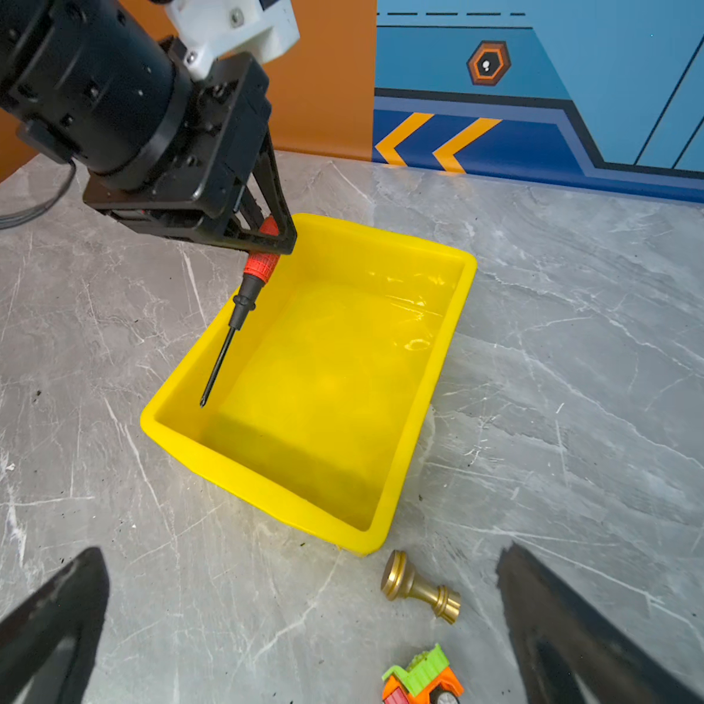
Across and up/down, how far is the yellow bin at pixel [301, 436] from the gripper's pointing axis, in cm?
right: 0.1, down: 12.8
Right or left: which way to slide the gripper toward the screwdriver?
left
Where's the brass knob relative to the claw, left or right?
right
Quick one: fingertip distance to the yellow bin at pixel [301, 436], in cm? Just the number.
23.7
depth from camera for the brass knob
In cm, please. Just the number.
24.0
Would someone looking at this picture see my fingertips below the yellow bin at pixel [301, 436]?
yes
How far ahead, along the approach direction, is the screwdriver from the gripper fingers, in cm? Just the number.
17.6
